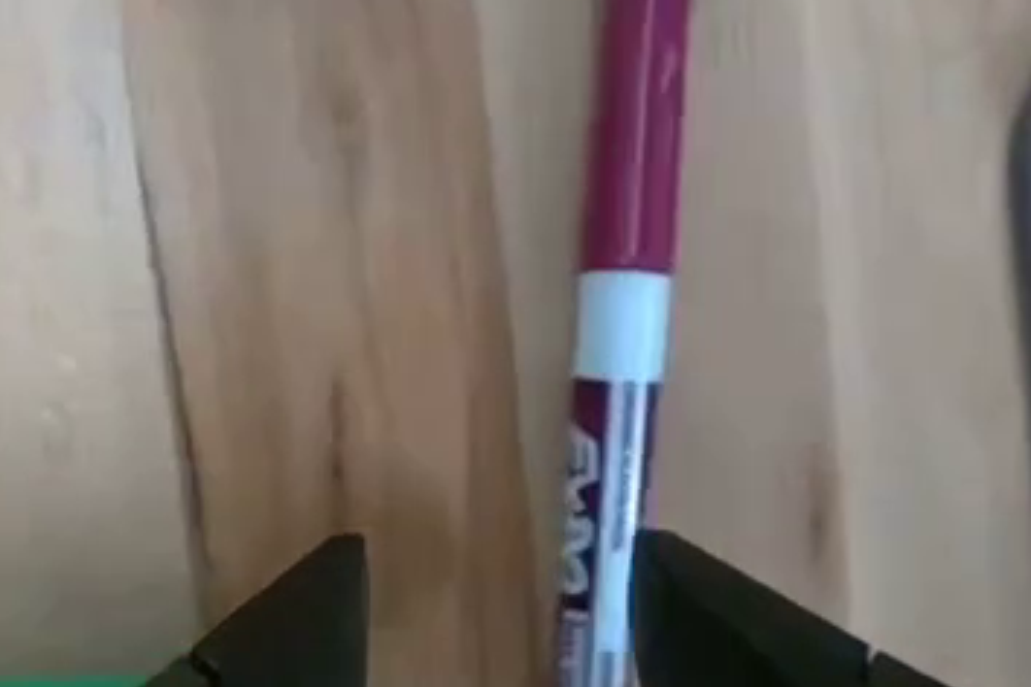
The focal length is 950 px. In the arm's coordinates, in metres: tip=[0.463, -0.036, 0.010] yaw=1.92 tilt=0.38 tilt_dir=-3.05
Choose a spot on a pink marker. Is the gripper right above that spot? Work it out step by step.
Pink marker: at (604, 382)
Where the gripper would land: (486, 549)
Offset right in the picture: about 0.012 m
Offset up in the picture: about 0.022 m
Picture right, in the arm's axes = (cos(yaw), sin(yaw)) = (cos(1.92), sin(1.92)) = (-0.342, 0.940)
Picture up, in the arm's axes = (-sin(yaw), cos(yaw)) = (-0.940, -0.342)
Move = offset right * picture right + offset up * picture up = 0.012 * (-0.342, 0.940) + 0.022 * (-0.940, -0.342) = (-0.025, 0.004) m
New position = tip + move = (0.463, -0.036) + (-0.025, 0.004) = (0.438, -0.032) m
Distance to move = sqrt((-0.025)^2 + 0.004^2) = 0.025 m
Lined up (within 0.02 m)? 0.025 >= 0.02, so no
